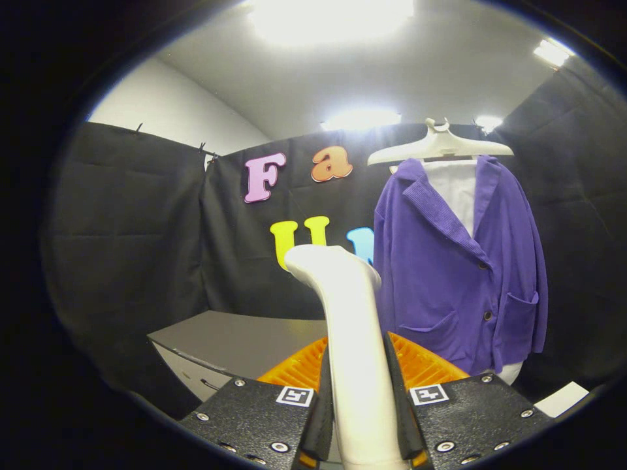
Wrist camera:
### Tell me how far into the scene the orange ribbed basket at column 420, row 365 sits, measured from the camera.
I'd estimate 7.9cm.

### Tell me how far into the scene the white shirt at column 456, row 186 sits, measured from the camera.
I'd estimate 37.2cm.

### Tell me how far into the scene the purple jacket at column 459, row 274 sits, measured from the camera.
I'd estimate 33.6cm.

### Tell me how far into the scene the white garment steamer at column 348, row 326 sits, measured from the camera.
I'd estimate 11.2cm.

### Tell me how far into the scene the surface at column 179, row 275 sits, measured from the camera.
I'd estimate 95.5cm.

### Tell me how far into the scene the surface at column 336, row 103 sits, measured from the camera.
I'd estimate 229.4cm.

